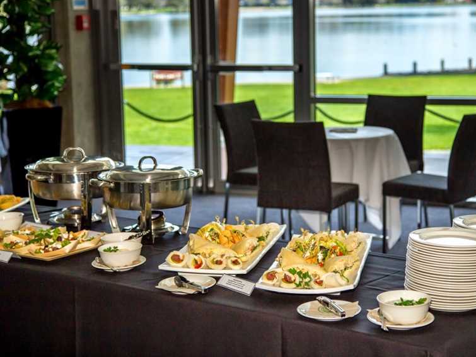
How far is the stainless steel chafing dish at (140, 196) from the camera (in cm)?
261.7
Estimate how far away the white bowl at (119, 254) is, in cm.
234.0
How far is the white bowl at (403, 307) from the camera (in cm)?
181.4
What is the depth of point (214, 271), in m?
2.256
